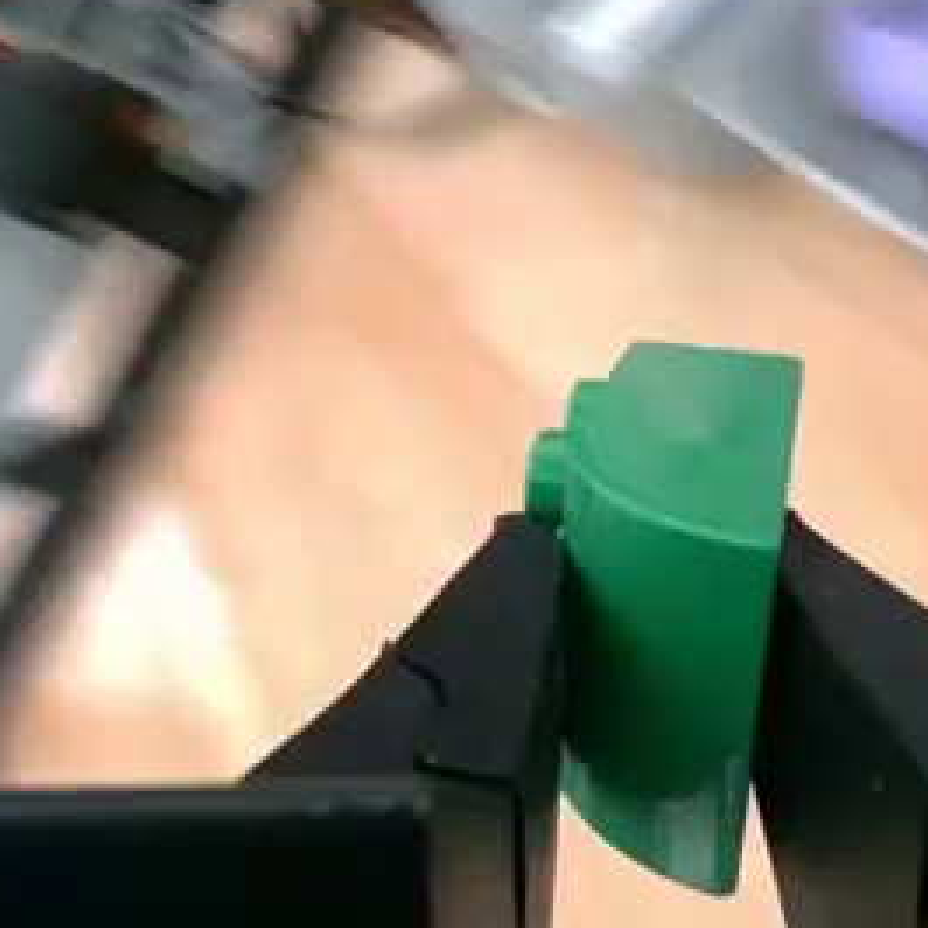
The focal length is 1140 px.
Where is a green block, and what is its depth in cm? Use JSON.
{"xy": [667, 604], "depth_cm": 8.4}
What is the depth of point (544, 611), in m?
0.08
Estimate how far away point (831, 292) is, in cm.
34.8
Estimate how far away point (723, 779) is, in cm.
8.7
